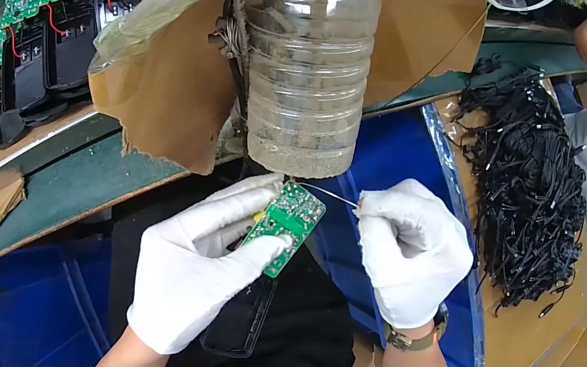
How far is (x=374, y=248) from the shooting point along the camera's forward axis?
187 millimetres

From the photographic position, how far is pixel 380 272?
0.614 feet

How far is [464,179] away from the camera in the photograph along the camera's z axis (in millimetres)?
373

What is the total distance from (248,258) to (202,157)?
117 millimetres

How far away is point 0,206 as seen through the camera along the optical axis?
223 millimetres

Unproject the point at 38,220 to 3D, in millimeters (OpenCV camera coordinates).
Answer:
(-255, 30, 241)

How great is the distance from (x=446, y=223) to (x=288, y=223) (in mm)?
105

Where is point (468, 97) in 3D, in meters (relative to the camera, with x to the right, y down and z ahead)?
(0.242, -0.123, 0.378)

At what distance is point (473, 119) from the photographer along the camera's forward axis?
397 mm

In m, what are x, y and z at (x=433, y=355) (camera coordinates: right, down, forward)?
(0.148, 0.164, 0.263)

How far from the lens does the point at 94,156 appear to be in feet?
0.867

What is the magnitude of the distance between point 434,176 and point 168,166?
0.326 meters

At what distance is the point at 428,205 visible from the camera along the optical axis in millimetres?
178

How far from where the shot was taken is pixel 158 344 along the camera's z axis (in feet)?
0.577

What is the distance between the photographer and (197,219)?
0.638 feet

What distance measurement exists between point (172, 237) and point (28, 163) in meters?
0.206
